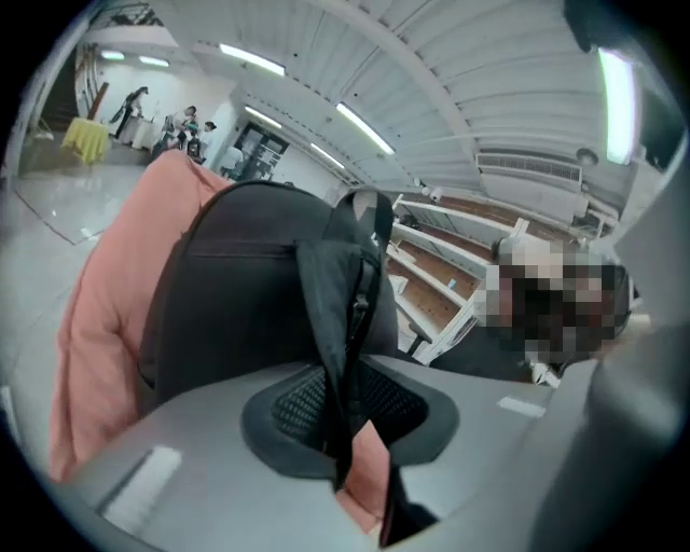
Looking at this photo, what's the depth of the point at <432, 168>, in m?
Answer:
2.63 metres
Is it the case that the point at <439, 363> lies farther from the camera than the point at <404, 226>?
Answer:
No
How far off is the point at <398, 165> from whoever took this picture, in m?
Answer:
3.35 metres
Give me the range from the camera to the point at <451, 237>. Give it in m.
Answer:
2.25 metres
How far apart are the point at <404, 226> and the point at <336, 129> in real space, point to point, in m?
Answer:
3.14 metres
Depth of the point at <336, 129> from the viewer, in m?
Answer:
3.19 metres
